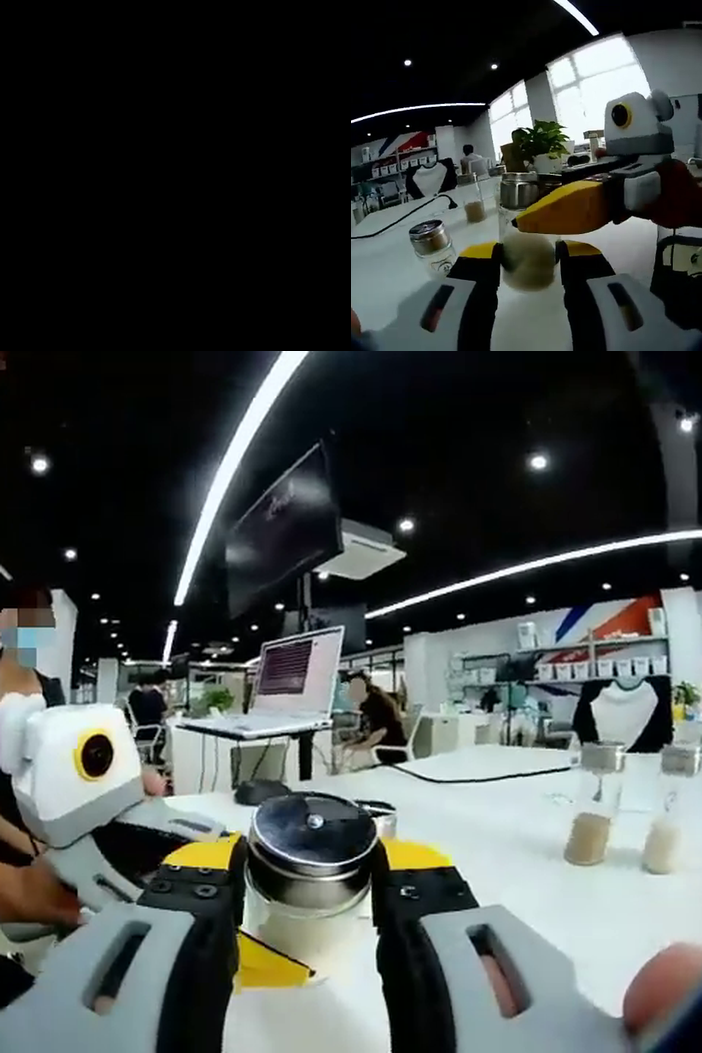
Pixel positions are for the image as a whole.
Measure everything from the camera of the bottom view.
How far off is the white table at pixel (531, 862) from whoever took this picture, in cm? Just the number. 25.0
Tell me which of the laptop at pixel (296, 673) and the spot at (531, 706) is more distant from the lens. spot at (531, 706)
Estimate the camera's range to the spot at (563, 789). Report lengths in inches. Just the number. 18.3
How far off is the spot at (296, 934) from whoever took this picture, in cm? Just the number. 8.7
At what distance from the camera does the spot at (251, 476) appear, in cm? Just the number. 211.1
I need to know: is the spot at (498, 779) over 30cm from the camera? Yes.
